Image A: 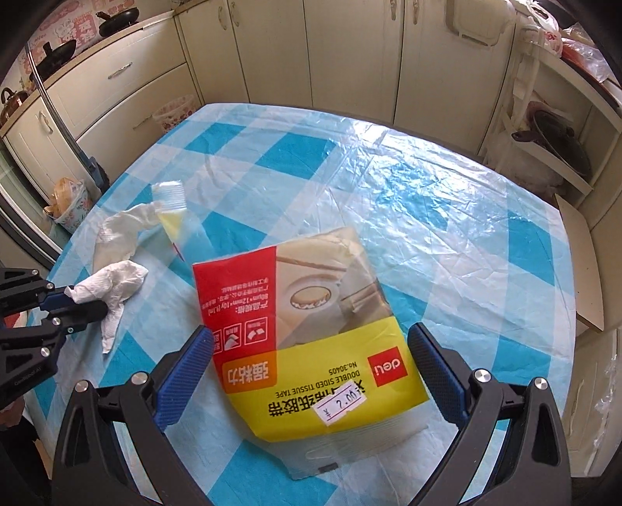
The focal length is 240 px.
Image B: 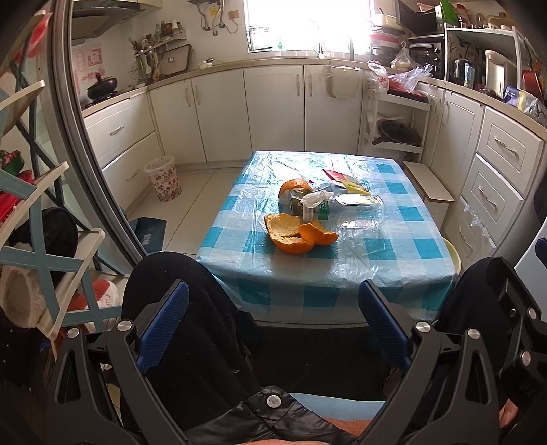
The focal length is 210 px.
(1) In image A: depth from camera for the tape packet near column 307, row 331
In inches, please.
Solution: It's 4.1 inches away.
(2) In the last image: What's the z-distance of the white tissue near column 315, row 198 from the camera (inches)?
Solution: Depth: 15.1 inches.
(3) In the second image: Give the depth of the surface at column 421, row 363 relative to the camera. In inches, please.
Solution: Depth: 1.7 inches.
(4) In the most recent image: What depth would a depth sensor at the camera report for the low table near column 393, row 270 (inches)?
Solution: The depth is 12.0 inches.
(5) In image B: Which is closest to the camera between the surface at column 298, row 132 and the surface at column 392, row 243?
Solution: I'd say the surface at column 392, row 243.
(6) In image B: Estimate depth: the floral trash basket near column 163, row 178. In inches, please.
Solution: Looks like 46.6 inches.
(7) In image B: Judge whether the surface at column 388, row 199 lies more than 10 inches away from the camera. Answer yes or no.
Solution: yes
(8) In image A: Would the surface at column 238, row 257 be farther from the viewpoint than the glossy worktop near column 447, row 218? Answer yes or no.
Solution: no
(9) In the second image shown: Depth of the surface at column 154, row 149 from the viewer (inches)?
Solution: It's roughly 53.0 inches from the lens.
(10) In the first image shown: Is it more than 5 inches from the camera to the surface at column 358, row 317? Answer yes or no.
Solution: no
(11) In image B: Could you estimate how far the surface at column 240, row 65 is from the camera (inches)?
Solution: Roughly 40.2 inches.
